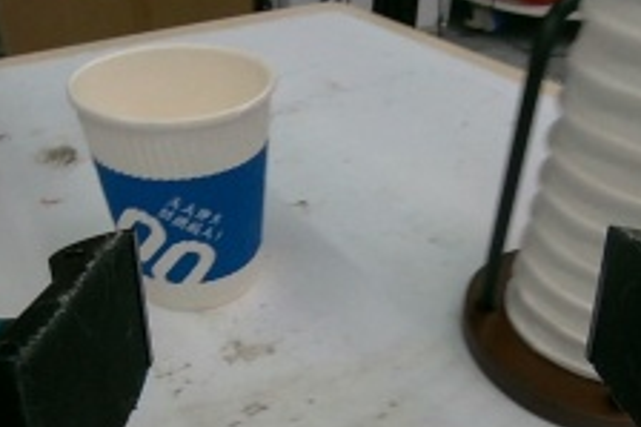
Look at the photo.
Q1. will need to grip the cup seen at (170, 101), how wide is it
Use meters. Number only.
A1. 0.06

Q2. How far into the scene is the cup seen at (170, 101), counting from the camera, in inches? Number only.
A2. 10

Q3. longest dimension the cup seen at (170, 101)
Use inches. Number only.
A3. 4

